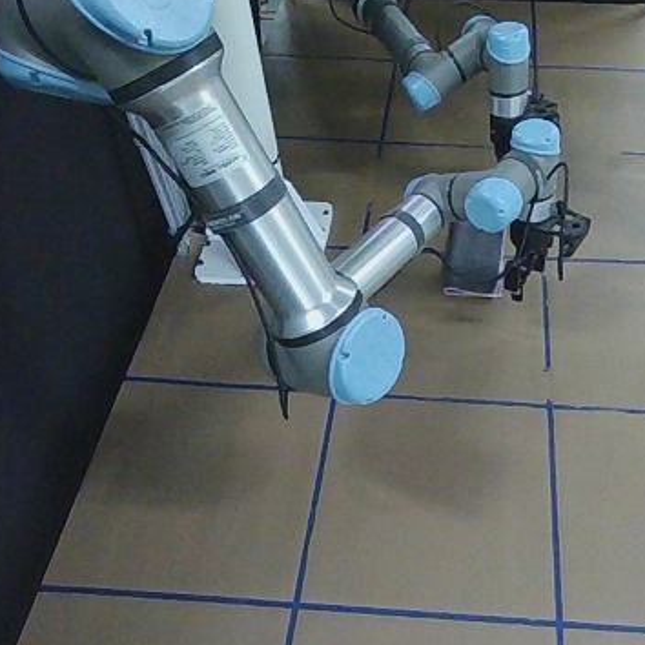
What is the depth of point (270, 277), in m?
0.730
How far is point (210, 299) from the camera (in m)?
1.388
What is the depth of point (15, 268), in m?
1.040
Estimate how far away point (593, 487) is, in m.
1.140
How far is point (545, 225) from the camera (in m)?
1.152
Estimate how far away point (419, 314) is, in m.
1.366
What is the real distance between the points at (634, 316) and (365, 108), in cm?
95.4
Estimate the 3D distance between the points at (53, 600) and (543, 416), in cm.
85.3
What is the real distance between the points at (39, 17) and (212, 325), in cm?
78.4
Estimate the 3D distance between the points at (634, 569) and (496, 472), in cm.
27.0
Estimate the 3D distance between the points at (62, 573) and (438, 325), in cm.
78.9
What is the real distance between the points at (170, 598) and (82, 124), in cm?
83.5
